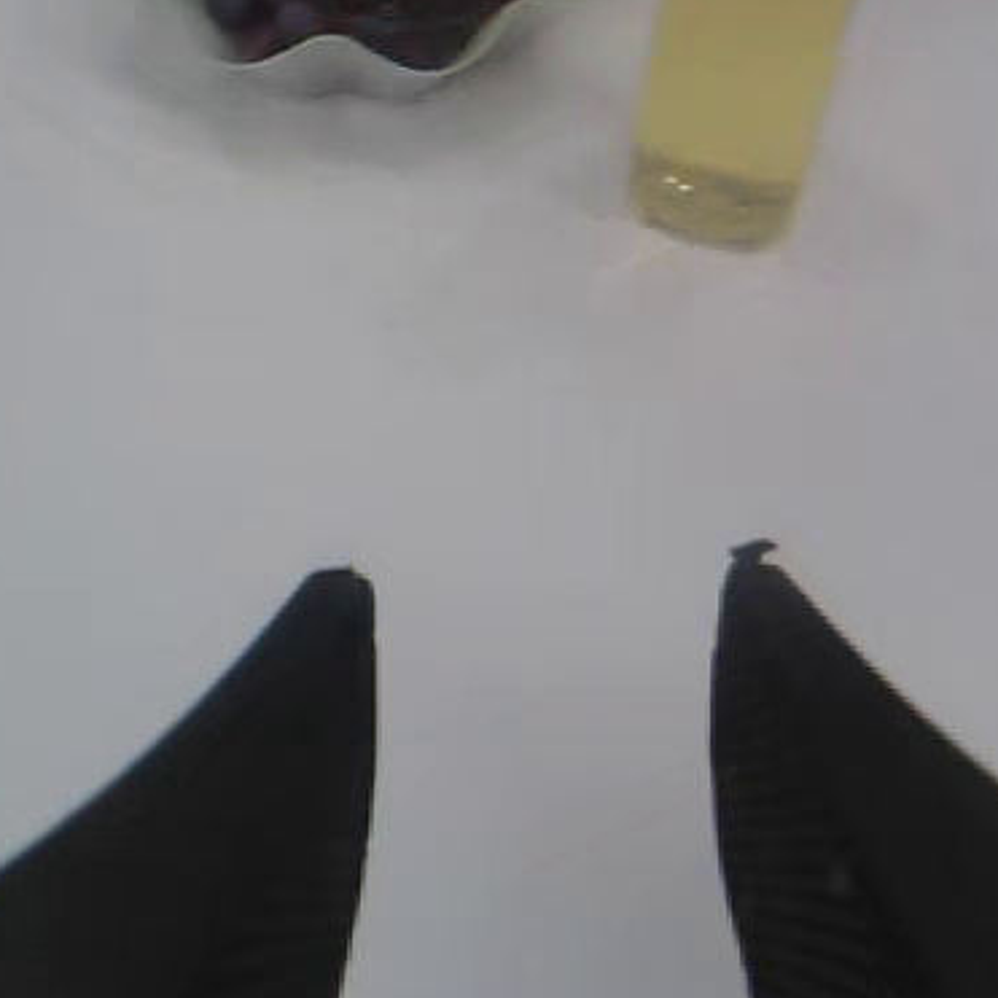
1. remaining gripper advance to the bottle at (754, 33)?
a: 30.0 centimeters
b: 18.1 centimeters
a
2. How far is the bottle at (754, 33) laterally from where the fingertips are?
a: left: 6.5 centimeters
b: right: 6.5 centimeters
b
3. The bottle at (754, 33): how far above or below the gripper axis, as the wrist camera sees it?
up: 0.9 centimeters
